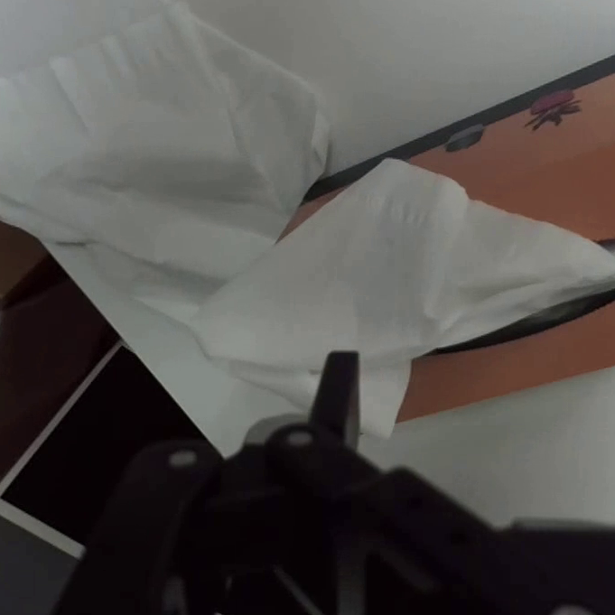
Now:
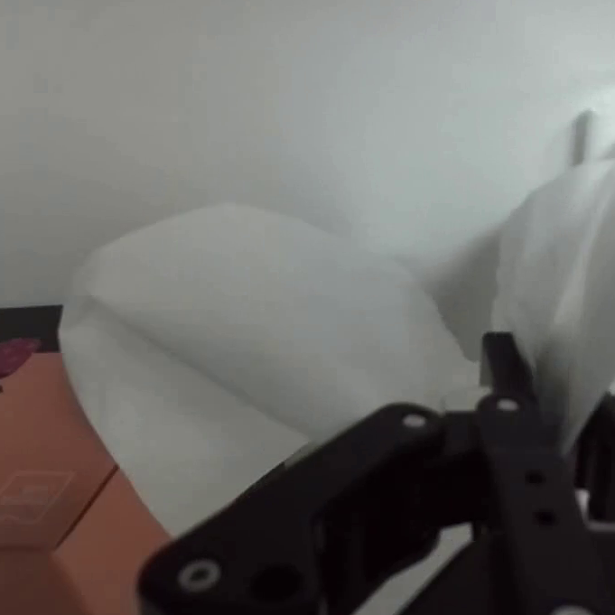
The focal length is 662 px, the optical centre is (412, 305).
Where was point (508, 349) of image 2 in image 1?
on the gripper
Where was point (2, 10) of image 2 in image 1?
out of view
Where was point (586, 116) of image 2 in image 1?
out of view
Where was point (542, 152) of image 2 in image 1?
out of view
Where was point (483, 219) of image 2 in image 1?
out of view
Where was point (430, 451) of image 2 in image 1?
on the gripper
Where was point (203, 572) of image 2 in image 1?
on the gripper
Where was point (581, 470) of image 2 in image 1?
on the gripper
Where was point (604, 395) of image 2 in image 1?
on the gripper
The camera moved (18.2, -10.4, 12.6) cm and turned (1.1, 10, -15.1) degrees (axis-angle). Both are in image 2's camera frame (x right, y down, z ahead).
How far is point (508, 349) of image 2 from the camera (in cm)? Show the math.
Match in image 1: it moves with the camera, so can't triangulate
Estimated depth ~ 15.8 cm
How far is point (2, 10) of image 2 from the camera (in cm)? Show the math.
Match in image 1: out of view, so can't triangulate
Estimated depth ~ 21.9 cm
